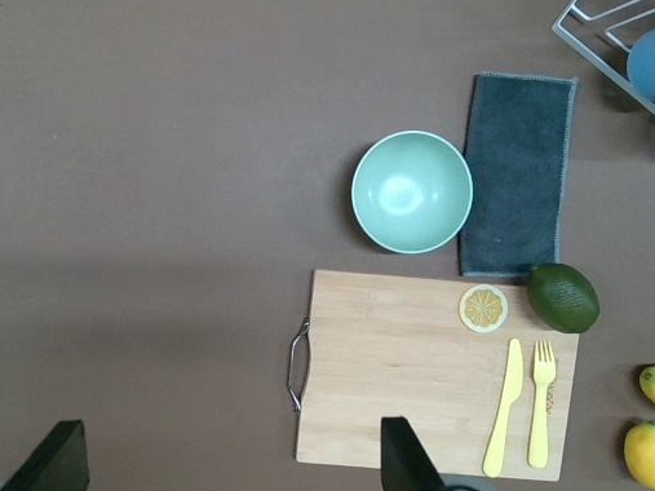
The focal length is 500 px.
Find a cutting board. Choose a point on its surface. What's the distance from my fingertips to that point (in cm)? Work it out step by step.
Where the fingertips would meet: at (234, 425), depth ≈ 16.4 cm
Cutting board: at (395, 352), depth ≈ 59.2 cm
Ahead = object depth − fingertip depth = 59.2 − 16.4 = 42.8 cm
Right of the fingertips ≈ 16.3 cm
Down from the fingertips ≈ 6.9 cm
Distance = √(ahead² + right² + down²) = √(42.8² + 16.3² + 6.9²) = 46.3 cm
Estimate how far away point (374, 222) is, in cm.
56.8
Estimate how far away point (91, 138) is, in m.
0.578
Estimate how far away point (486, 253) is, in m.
0.590
